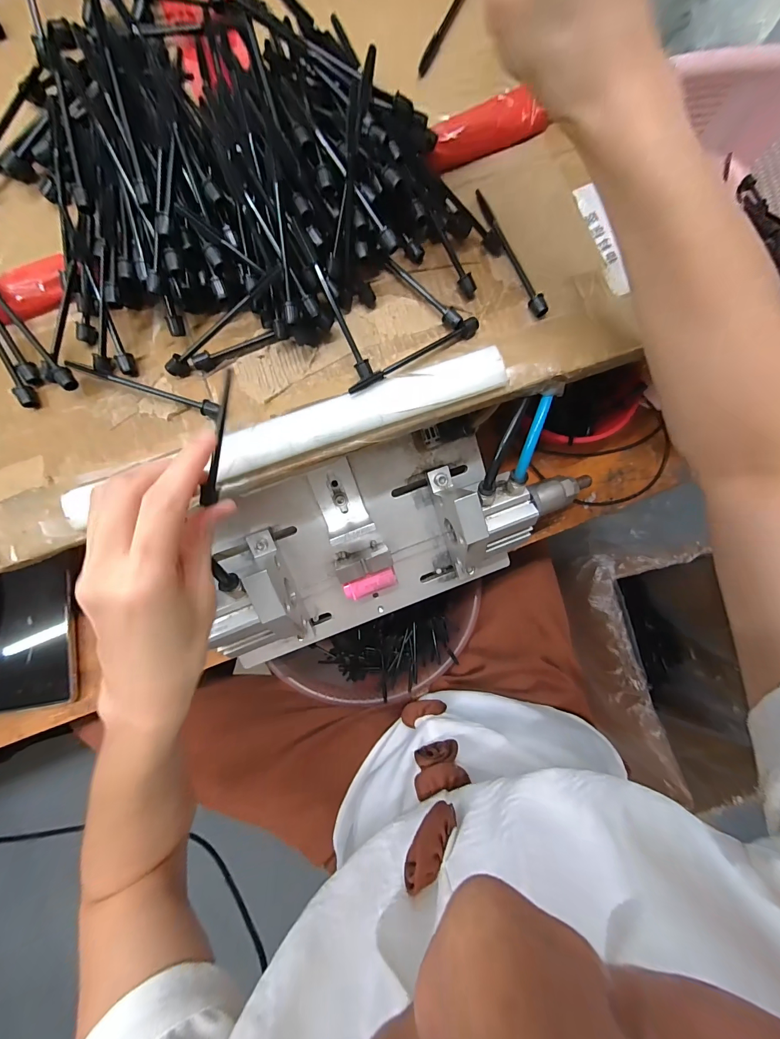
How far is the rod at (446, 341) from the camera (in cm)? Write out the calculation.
Opposite edges: (349, 388), (479, 323)
Real size ≈ 9.6 cm
Size in the image = sqrt((479 - 349)^2 + (388 - 323)^2) = 145 px
Focal length ≈ 360 px
Depth = focal length * real size / size in the image = 360 * 9.6 / 145 = 23.8 cm
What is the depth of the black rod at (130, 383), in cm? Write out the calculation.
Opposite edges: (65, 361), (218, 415)
Real size ≈ 10.8 cm
Size in the image = sqrt((218 - 65)^2 + (415 - 361)^2) = 162 px
Depth = focal length * real size / size in the image = 360 * 10.8 / 162 = 24.0 cm
